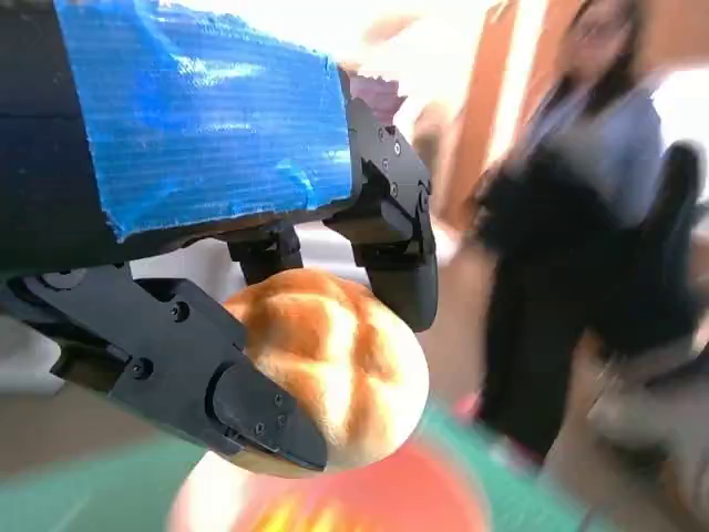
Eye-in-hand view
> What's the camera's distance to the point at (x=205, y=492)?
29 cm or so.
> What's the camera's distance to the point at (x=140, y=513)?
36 cm or so.
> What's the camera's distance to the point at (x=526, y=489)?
45 cm or so.
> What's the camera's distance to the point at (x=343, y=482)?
37 cm or so.
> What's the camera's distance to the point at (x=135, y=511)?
36 cm or so.
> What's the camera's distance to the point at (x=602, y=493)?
138 cm or so.
